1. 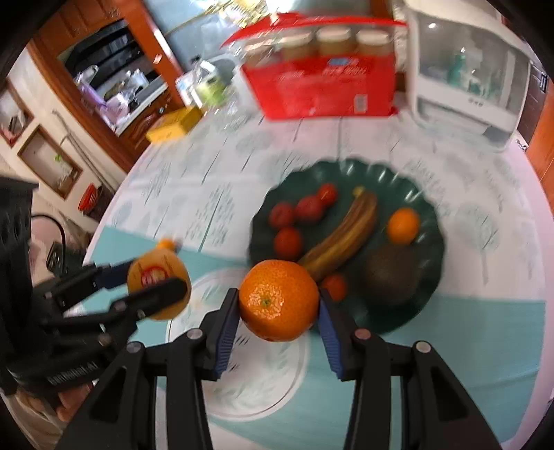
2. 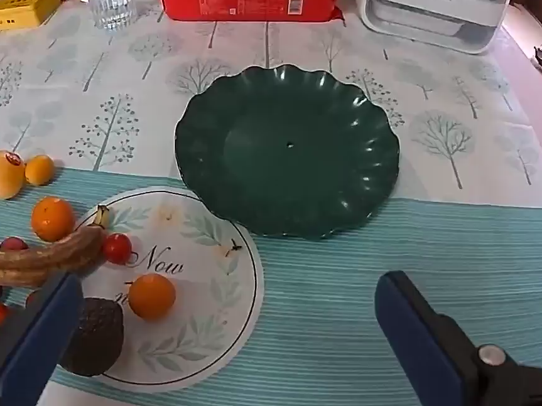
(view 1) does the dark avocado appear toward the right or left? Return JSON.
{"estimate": "right"}

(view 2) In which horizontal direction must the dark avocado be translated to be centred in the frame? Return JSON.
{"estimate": "right"}

